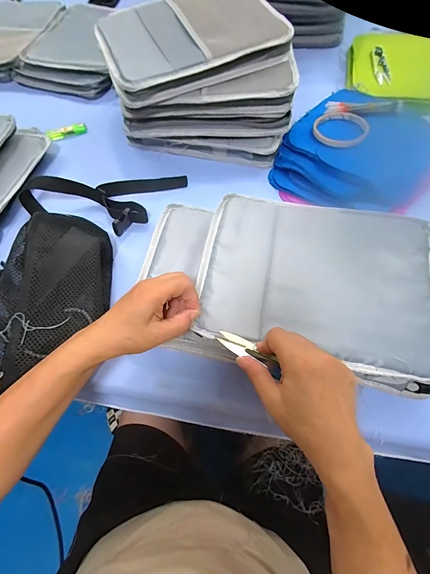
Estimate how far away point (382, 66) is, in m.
0.609
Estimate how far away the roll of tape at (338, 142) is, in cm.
51.0
